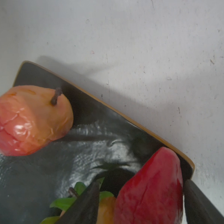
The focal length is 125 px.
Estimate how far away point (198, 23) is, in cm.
12.0
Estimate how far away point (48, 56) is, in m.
0.15
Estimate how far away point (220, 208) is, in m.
0.12
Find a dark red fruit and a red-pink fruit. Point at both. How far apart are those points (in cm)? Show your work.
Dark red fruit: at (150, 190), depth ≈ 7.5 cm
Red-pink fruit: at (28, 120), depth ≈ 8.6 cm
Gap in the image plane ≈ 9.1 cm
Depth gap = 8.6 - 7.5 = 1.1 cm
Total distance = sqrt(gap in the image plane^2 + depth gap^2) = sqrt(9.1^2 + 1.1^2) = 9.2 cm
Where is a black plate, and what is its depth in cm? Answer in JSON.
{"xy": [63, 155], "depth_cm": 13.3}
